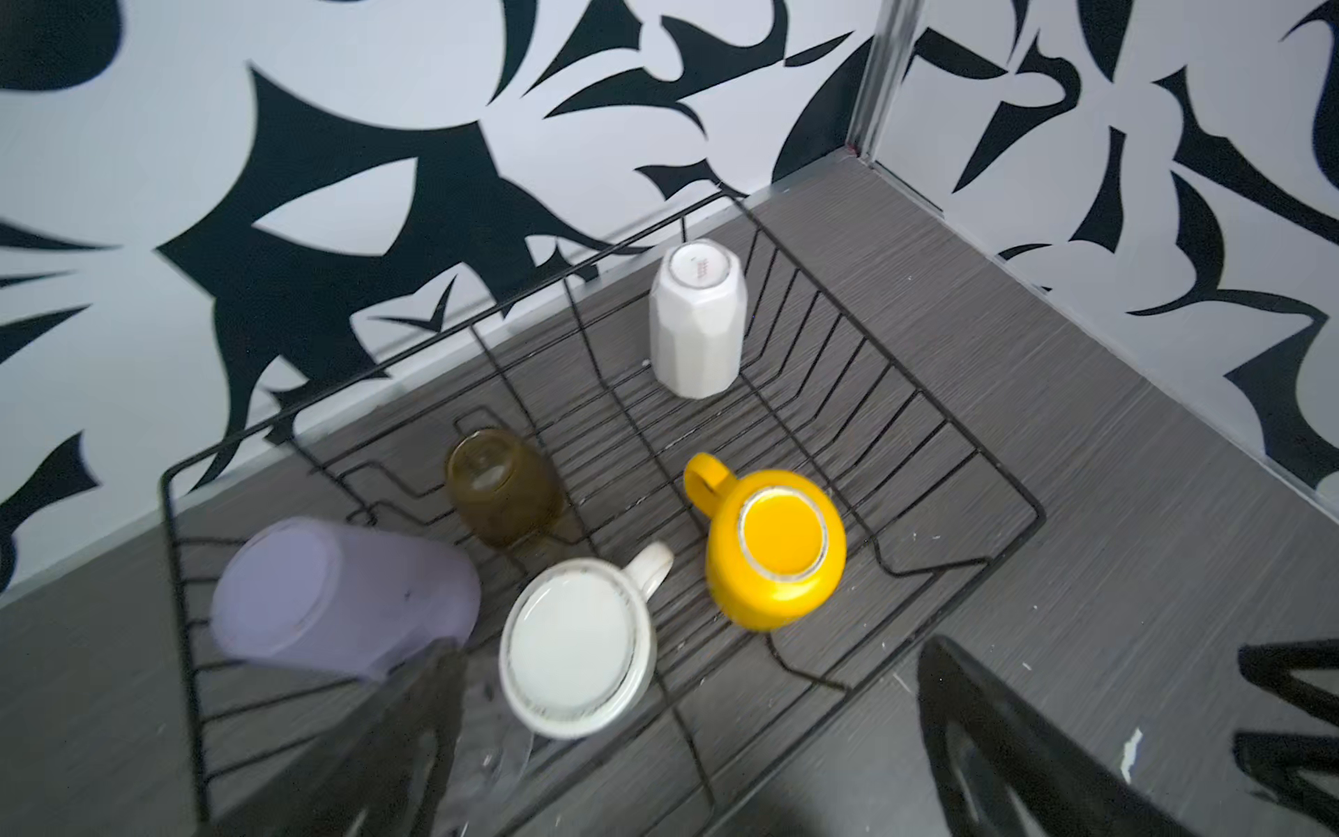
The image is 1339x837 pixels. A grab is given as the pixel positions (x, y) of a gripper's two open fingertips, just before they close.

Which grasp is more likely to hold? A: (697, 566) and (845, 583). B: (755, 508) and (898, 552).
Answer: A

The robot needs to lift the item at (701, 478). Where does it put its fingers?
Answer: [[702, 527], [841, 588]]

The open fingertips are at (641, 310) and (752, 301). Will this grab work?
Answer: Yes

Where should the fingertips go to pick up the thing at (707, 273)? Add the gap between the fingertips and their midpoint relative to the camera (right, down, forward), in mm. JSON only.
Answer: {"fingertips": [[640, 306], [755, 306]], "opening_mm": 90, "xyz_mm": [8, -69, 367]}

